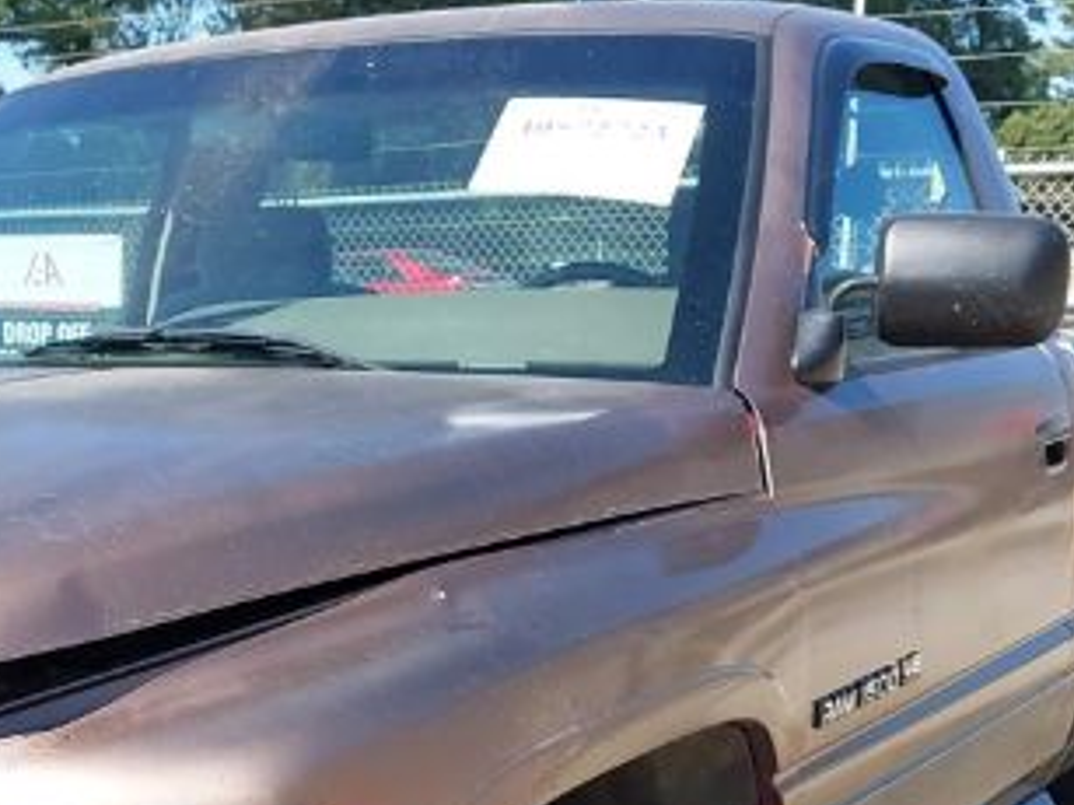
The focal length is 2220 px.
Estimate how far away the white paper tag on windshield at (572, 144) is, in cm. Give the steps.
Edges: (485, 143), (691, 155)
Real size: about 33.2 cm
Size in the image = sqrt((691 - 485)^2 + (155 - 143)^2) = 206 px
Distance = focal length * real size / size in the image = 2220 * 33.2 / 206 = 357.8 cm
